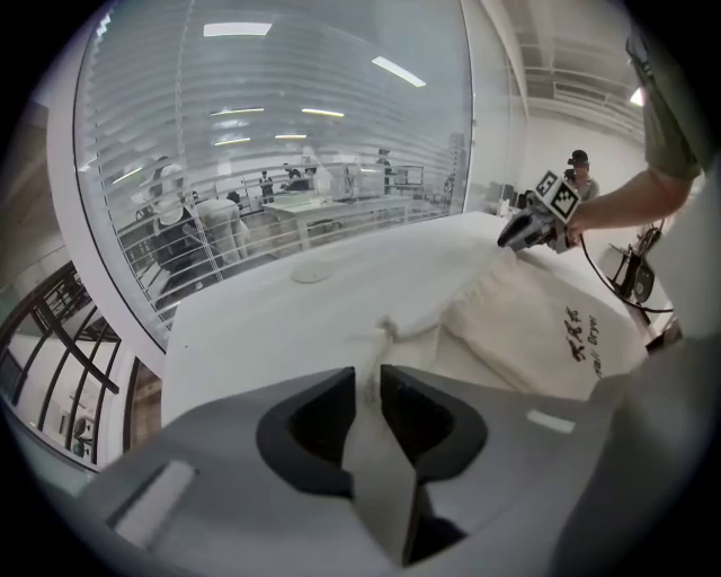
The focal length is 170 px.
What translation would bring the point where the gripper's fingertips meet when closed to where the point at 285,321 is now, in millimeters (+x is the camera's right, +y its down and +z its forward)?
(-76, -23, 32)

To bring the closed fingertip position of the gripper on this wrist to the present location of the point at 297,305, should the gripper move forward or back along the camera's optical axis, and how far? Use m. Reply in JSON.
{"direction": "forward", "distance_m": 0.050}

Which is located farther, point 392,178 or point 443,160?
point 443,160

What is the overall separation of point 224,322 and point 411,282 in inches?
8.14

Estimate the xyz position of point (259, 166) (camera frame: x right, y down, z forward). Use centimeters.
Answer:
(-15.6, -18.4, 20.1)

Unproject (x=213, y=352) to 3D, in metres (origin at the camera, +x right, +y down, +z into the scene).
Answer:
(-0.123, 0.053, 0.109)

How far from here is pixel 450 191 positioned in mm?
573

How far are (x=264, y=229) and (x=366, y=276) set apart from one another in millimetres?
181

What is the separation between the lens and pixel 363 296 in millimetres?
173

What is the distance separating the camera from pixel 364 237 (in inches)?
12.97

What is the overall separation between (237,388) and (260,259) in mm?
204

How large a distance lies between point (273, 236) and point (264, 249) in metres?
0.03

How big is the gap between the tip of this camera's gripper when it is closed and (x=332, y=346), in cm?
3.5

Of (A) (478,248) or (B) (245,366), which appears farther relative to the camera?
(A) (478,248)

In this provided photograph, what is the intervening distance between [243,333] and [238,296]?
0.210 ft

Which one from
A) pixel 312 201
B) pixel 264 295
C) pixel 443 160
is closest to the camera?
pixel 264 295

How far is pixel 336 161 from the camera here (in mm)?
272

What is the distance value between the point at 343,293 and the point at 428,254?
0.17 m

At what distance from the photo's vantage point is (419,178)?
43.5 cm

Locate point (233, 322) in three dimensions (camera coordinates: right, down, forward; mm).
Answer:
(-122, 34, 137)

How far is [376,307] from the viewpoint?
0.16m

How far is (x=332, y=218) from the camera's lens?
30.5cm

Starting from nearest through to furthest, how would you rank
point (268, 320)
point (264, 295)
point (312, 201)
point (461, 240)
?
point (268, 320) < point (264, 295) < point (312, 201) < point (461, 240)

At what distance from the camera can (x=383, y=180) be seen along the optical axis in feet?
1.16

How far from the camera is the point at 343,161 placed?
0.28 m

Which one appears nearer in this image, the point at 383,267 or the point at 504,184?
the point at 383,267

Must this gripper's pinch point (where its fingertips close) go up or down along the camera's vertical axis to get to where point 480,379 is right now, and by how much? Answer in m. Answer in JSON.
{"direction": "down", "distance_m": 0.025}
